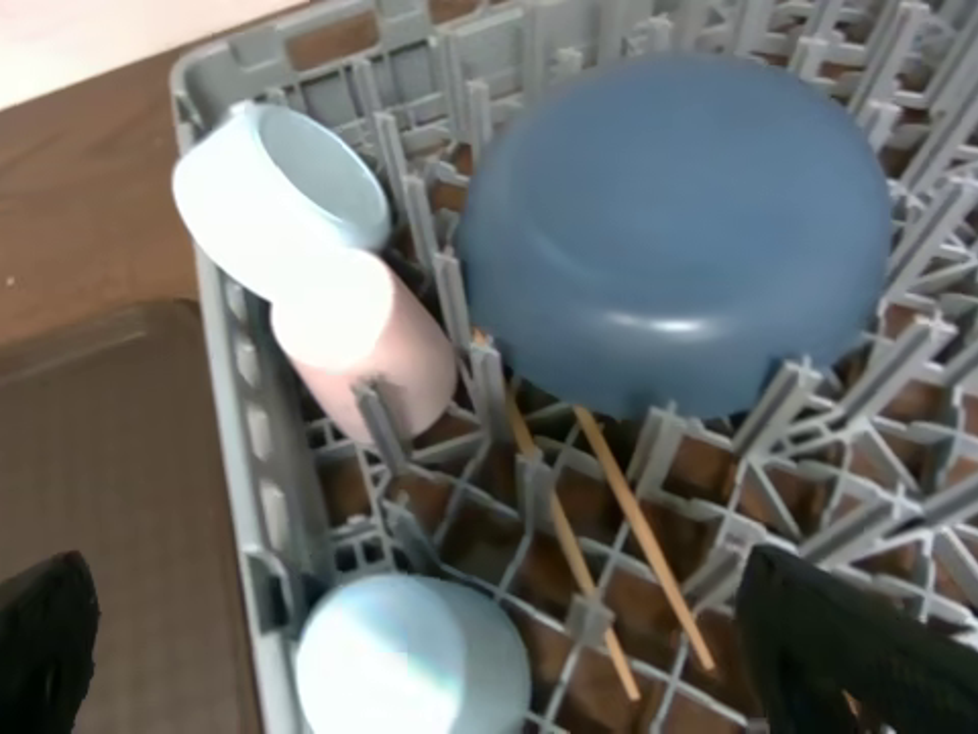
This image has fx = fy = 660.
[INFO] the pinkish-white cup @ (355, 327) offset left or right of the gripper: 2.0 centimeters left
[INFO] gripper approach distance the pinkish-white cup @ (355, 327): 18.5 centimeters
